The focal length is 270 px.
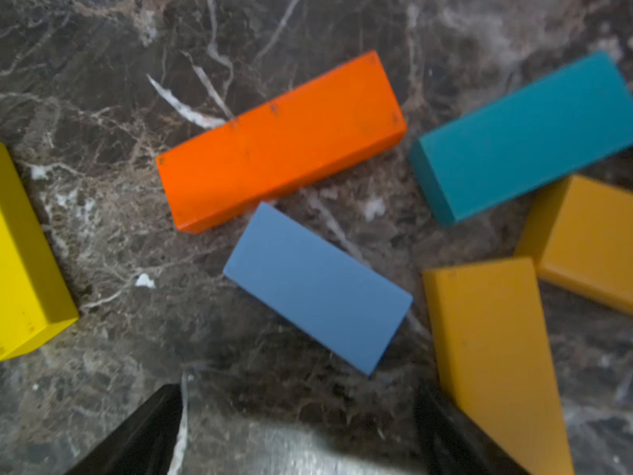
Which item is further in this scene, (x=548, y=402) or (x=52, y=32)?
(x=52, y=32)

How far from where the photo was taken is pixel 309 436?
0.10 meters

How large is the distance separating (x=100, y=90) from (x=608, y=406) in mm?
230

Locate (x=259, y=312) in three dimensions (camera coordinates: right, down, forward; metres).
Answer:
(-0.024, 0.029, 0.106)

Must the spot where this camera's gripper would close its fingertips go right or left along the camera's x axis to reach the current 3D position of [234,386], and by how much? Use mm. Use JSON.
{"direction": "left", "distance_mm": 26}

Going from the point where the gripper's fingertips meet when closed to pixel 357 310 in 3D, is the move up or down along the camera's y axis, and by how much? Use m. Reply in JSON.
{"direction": "up", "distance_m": 0.030}

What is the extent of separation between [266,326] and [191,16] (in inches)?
5.18

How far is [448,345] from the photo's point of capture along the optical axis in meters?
0.09

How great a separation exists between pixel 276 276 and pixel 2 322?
116 mm

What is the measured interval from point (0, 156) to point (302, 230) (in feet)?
0.48

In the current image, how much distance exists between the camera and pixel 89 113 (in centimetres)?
11.8

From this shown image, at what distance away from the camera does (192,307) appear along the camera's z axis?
108 mm

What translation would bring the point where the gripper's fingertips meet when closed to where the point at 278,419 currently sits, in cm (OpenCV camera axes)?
(-0.8, 1.4, 0.9)

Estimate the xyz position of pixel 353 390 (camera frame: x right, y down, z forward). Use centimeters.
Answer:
(1.3, 5.4, 10.2)

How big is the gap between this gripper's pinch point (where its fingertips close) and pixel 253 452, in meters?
0.03

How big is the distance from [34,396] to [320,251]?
14.5 centimetres

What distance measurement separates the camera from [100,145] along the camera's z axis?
0.12 m

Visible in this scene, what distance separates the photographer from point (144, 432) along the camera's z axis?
6.7 centimetres

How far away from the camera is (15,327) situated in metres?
0.10

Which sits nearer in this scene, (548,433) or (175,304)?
(548,433)

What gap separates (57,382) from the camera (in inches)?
4.29

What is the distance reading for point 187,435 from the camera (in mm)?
104

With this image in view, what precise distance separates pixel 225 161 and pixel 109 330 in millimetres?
87

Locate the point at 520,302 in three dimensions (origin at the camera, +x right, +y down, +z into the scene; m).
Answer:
(0.061, 0.019, 0.086)

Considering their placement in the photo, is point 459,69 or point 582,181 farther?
point 459,69
